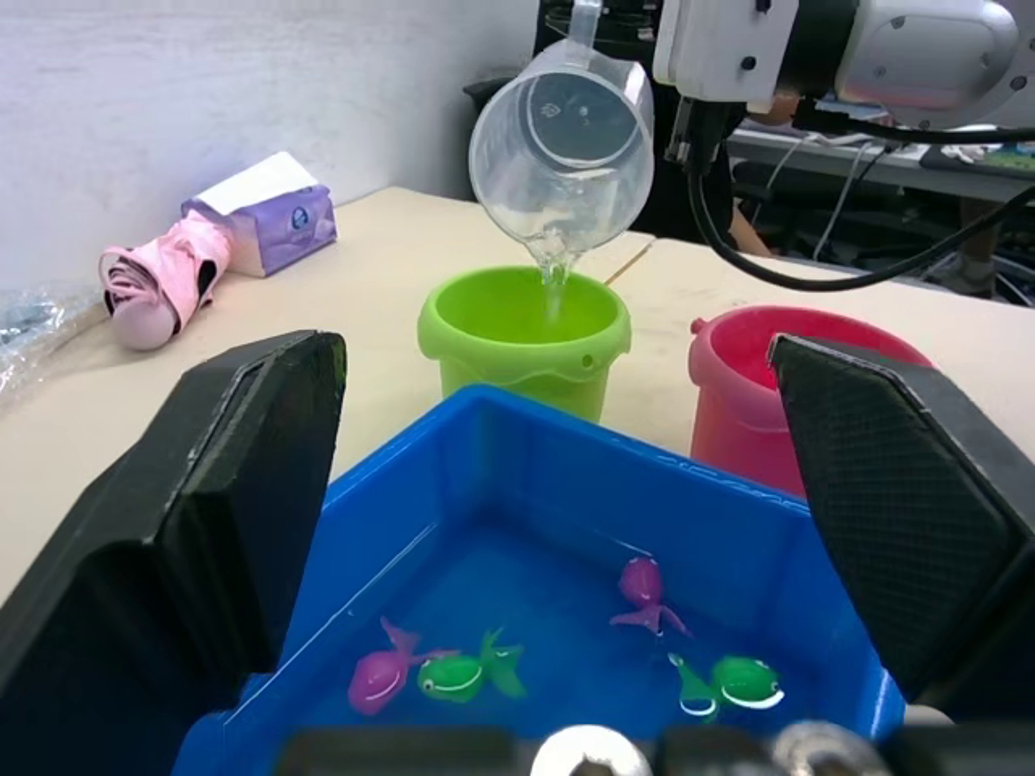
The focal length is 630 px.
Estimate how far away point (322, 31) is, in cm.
75.7
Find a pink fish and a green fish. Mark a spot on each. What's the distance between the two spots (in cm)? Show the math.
Pink fish: pixel (379, 679), depth ≈ 23.2 cm
Green fish: pixel (455, 678), depth ≈ 23.5 cm
Offset in the image plane ≈ 2.8 cm
Depth offset = 23.5 − 23.2 = 0.3 cm
Distance = √(offset in the image plane² + depth offset²) = √(2.8² + 0.3²) = 2.8 cm
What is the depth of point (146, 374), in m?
0.457
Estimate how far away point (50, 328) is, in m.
0.482
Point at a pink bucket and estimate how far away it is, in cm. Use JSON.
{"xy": [738, 424], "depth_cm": 26.9}
